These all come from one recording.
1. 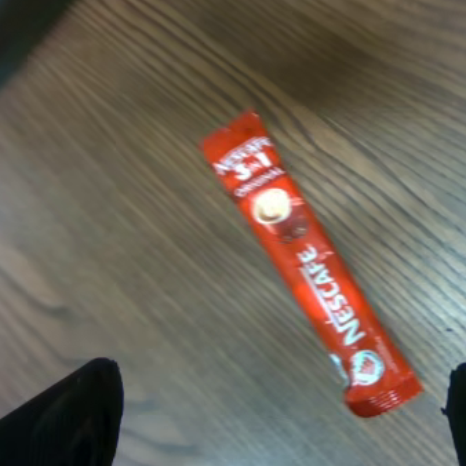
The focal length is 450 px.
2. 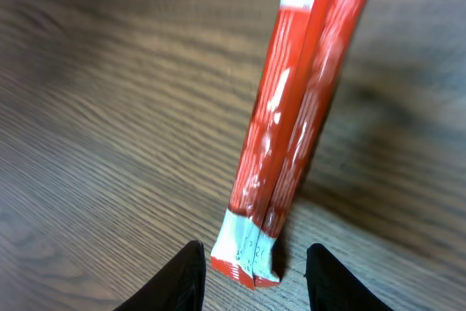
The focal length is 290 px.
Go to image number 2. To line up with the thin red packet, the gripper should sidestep right.
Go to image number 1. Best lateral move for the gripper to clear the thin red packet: left.
